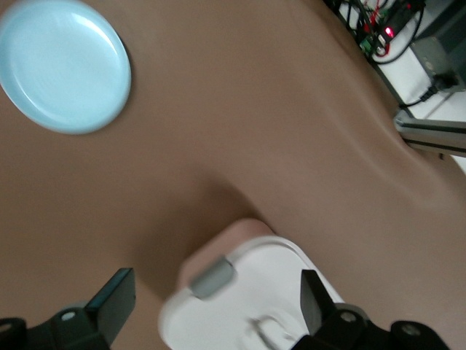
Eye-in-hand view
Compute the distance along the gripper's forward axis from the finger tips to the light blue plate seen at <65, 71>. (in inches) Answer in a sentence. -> Along the gripper's pointing direction, the light blue plate seen at <65, 71> lies ahead of the fingertips by 11.0 in.
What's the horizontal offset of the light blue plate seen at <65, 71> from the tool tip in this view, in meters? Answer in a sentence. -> The TCP must translate sideways to align with the light blue plate seen at <65, 71>, by 0.248 m to the left.
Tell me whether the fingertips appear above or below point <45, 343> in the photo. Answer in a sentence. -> In the photo, the fingertips are above point <45, 343>.
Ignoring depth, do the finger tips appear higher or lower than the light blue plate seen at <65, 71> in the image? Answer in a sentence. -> The finger tips are lower in the image.
